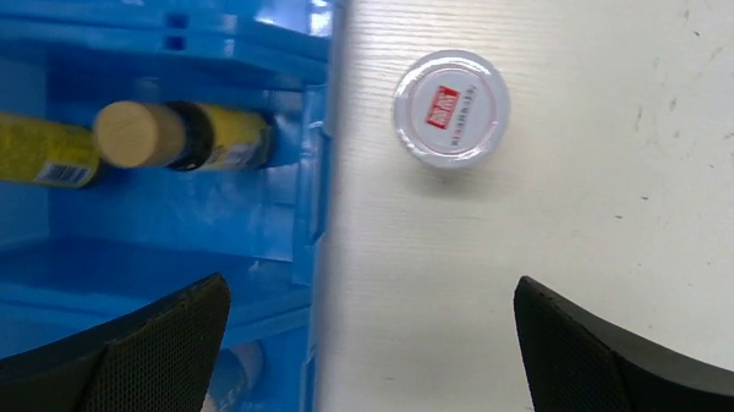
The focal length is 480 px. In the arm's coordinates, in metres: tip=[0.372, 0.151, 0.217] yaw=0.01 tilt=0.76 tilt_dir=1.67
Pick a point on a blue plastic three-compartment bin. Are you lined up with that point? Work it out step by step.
Blue plastic three-compartment bin: at (225, 18)
Going straight down, the gripper lands at: (406, 218)
Error right in the image ≈ -0.084 m
Error up in the image ≈ 0.109 m
Image right, in the arm's axes = (cos(yaw), sin(yaw)) = (cos(0.01), sin(0.01)) = (1.000, 0.010)
Image up, in the arm's axes = (-sin(yaw), cos(yaw)) = (-0.010, 1.000)
Move = error right × image right + error up × image up = -0.084 × (1.000, 0.010) + 0.109 × (-0.010, 1.000) = (-0.085, 0.108) m
Target = tip + move = (0.372, 0.151) + (-0.085, 0.108) = (0.287, 0.259) m
Length of the move = √((-0.085)² + 0.108²) = 0.137 m
Lined up (within 0.02 m)? 0.137 ≥ 0.02, so no
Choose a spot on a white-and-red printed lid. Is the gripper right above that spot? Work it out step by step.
White-and-red printed lid: at (452, 104)
Going straight down, the gripper lands at: (406, 218)
Error right in the image ≈ 0.028 m
Error up in the image ≈ 0.069 m
Image right, in the arm's axes = (cos(yaw), sin(yaw)) = (cos(0.01), sin(0.01)) = (1.000, 0.010)
Image up, in the arm's axes = (-sin(yaw), cos(yaw)) = (-0.010, 1.000)
Move = error right × image right + error up × image up = 0.028 × (1.000, 0.010) + 0.069 × (-0.010, 1.000) = (0.027, 0.069) m
Target = tip + move = (0.372, 0.151) + (0.027, 0.069) = (0.399, 0.220) m
Length of the move = √(0.027² + 0.069²) = 0.074 m
Lined up (within 0.02 m)? 0.074 ≥ 0.02, so no
